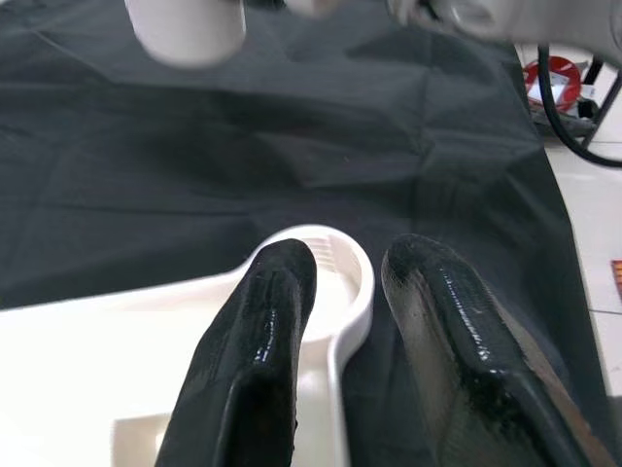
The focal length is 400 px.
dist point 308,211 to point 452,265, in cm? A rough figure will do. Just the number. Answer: 14
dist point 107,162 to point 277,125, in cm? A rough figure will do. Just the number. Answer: 11
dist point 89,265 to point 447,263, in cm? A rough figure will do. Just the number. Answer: 19
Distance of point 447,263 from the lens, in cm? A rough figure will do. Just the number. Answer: 7
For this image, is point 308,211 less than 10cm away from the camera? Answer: no
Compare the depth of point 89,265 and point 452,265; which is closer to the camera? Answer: point 452,265
